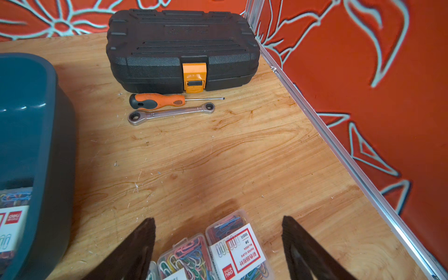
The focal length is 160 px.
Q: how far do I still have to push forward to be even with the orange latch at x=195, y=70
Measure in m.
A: 0.196 meters
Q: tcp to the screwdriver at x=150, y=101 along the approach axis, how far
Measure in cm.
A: 17.8 centimeters
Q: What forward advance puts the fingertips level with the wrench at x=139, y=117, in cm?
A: 16.7 centimeters
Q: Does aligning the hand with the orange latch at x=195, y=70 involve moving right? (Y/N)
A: N
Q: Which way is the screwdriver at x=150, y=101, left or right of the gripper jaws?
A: left
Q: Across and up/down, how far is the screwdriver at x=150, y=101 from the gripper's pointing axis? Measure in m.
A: left by 0.110 meters, up by 0.024 meters
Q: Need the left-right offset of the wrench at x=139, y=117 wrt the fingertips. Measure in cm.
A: left by 12.7 centimeters
